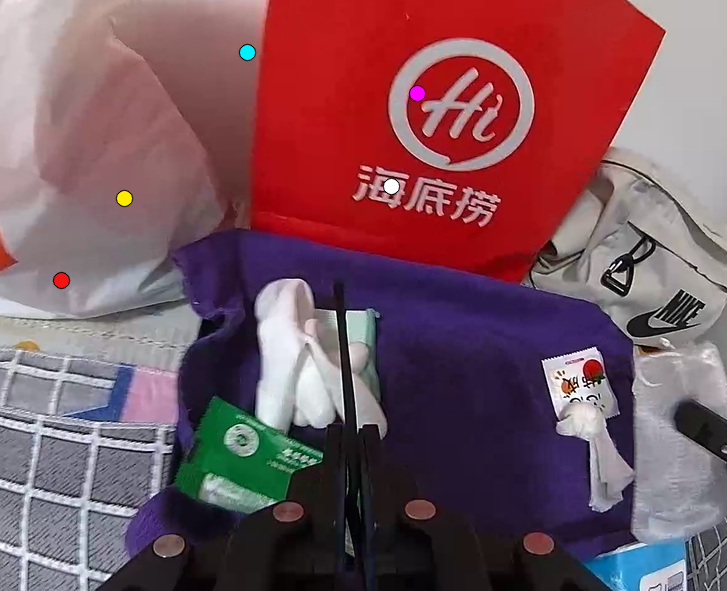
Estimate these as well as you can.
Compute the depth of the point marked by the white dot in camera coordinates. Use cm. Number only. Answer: 23.3
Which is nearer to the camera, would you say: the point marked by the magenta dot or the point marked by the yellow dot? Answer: point marked by the yellow dot
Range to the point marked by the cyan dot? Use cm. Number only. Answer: 24.7
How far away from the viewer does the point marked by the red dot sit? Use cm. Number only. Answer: 16.5
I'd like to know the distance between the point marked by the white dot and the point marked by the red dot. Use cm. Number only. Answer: 20.6
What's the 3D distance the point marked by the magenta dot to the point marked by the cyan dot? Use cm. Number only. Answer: 15.7
